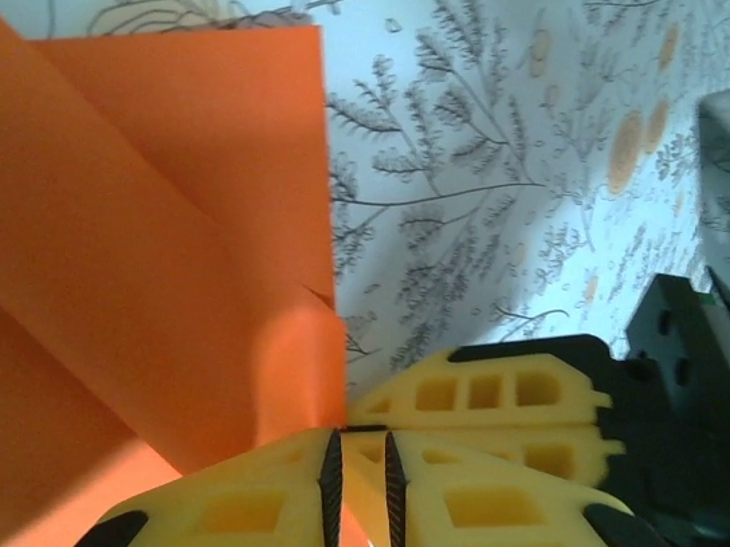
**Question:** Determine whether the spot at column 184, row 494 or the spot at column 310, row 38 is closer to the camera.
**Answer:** That would be the spot at column 184, row 494.

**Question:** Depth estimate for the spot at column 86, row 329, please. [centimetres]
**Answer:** About 8 centimetres.

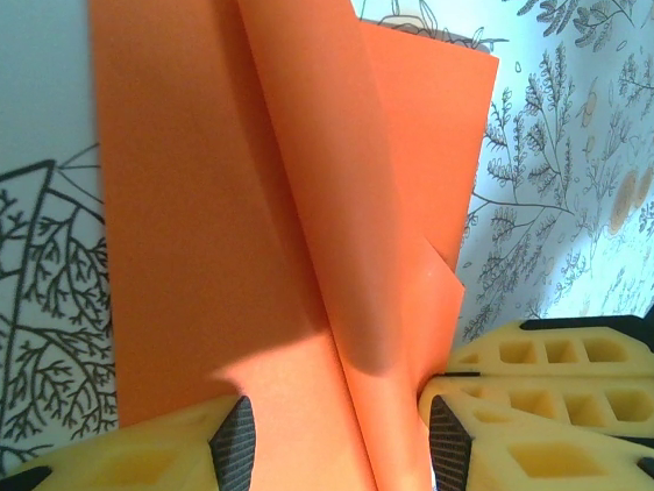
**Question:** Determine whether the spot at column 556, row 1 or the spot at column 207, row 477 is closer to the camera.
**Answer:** That would be the spot at column 207, row 477.

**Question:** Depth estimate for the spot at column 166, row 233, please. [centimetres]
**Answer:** About 7 centimetres.

